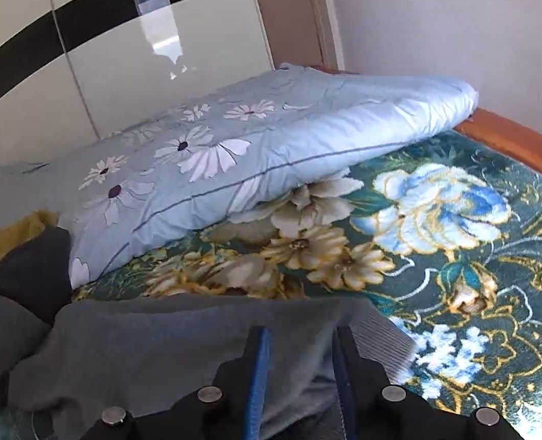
- Distance of pixel (351, 143) from the lens?
- About 18.0 inches
- What's the camera's distance to pixel (242, 18)?
- About 57.6 inches
- Hey, which is nearer the camera, pixel (516, 339) or pixel (404, 108)?
- Pixel (516, 339)
- how far away is pixel (100, 165) from the camera in this shot
- About 35.7 inches
- Okay, pixel (224, 64) versus pixel (314, 21): which one's closer to the camera?
- Pixel (224, 64)
